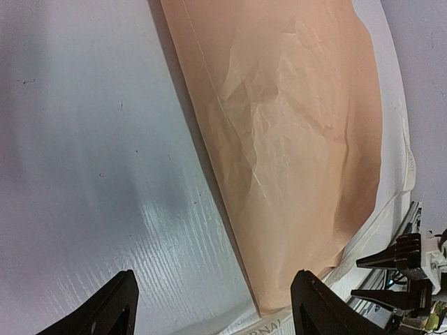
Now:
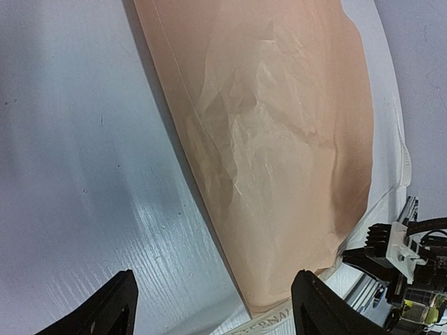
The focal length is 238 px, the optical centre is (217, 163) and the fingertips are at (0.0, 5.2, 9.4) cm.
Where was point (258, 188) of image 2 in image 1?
[276, 178]
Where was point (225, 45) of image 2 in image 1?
[250, 34]
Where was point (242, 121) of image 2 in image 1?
[263, 110]
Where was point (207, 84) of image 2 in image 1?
[231, 72]
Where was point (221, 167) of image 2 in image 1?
[240, 154]
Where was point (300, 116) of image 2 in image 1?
[317, 109]
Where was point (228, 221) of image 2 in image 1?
[244, 211]
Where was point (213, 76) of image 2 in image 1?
[237, 64]
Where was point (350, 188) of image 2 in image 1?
[360, 184]
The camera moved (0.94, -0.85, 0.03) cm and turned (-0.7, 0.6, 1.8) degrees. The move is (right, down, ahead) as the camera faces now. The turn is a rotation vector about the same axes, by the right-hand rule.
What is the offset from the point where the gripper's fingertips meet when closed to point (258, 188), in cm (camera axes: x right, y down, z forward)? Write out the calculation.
Same point in image 1: (276, 178)
Lens distortion: small
With the camera's turn undone = (276, 178) rotated by (0.7, -0.6, -1.8) degrees = (274, 173)
Parallax in x = 274 - 258 = 16 px
Pixels from centre = 274 - 217 = 57 px
Depth = (focal length * move right - pixels from centre * move ahead) / parallax = (238 * 0.94 - 57 * 0.03) / 16 = (223.72 - 1.71) / 16 = 222.01 / 16 = 13.9 cm
Right of the camera = (x - centre x) * depth / focal length = (258 - 217) * 13.9 / 238 = 2.4 cm
Down from the camera = (y - centre y) * depth / focal length = (188 - 163) * 13.9 / 238 = 1.5 cm
Offset = (right, down, depth) - fingertips = (2.4, 1.5, 13.9) - (0.0, 5.2, 9.4) = (2.4, -3.7, 4.5) cm
Would the fingertips close on that exact spot? no
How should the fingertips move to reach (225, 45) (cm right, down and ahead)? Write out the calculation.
Same point in image 1: (250, 34)
Lens distortion: too large to triangulate
Estimated depth ≈ 10.6 cm
Right of the camera ≈ 0.4 cm
Down from the camera ≈ -5.7 cm
Offset = (right, down, depth) - fingertips = (0.4, -5.7, 10.6) - (0.0, 5.2, 9.4) = (0.4, -10.9, 1.2) cm
Would the fingertips close on that exact spot? no
